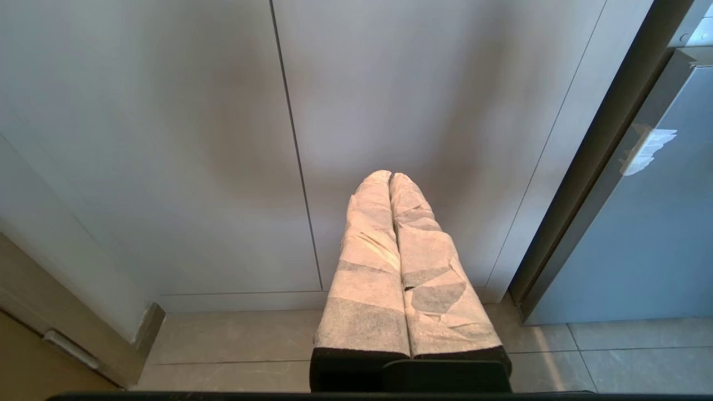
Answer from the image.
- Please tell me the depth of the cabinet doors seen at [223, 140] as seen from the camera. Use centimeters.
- 65.4 centimeters.
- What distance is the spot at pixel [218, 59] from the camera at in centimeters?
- 54.6 centimeters.
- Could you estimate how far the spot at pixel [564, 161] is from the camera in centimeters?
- 71.2 centimeters.
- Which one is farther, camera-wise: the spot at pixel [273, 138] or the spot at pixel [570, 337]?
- The spot at pixel [570, 337].
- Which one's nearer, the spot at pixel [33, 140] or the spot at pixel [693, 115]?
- The spot at pixel [693, 115].
